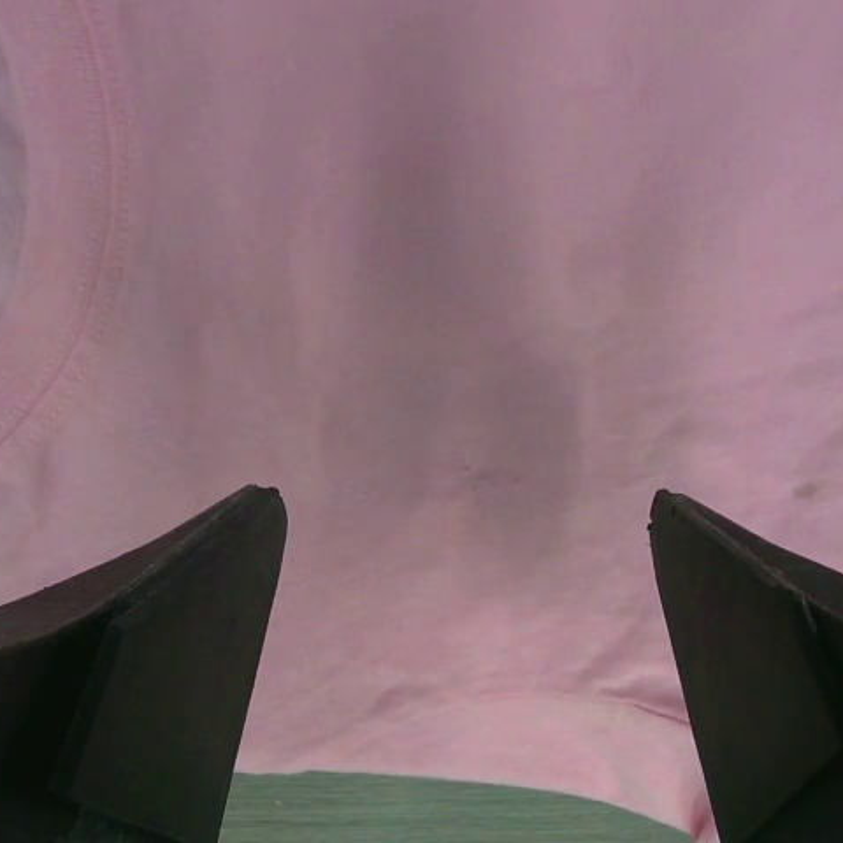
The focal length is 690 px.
[INFO] axial distance tip to the pink cloth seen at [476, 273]: 2.2 inches.
[INFO] sideways offset of the pink cloth from fingertips: 0.1 inches right.
